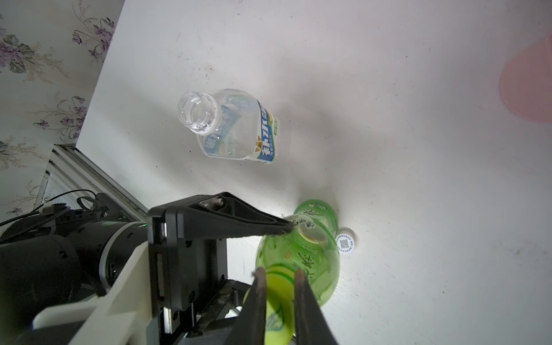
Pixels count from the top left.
Report the distance the green bottle lies ahead of the fingertips along the gripper's heading. (in centimeters) Number only.

3.8

What is the projected distance from the fingertips to the white cap along the approach direction, in centimeters? Number only.

15.8

Lateral shift needed to align the end effector with the green bottle, in centimeters? Number only. Use signs: + is right.

1.9

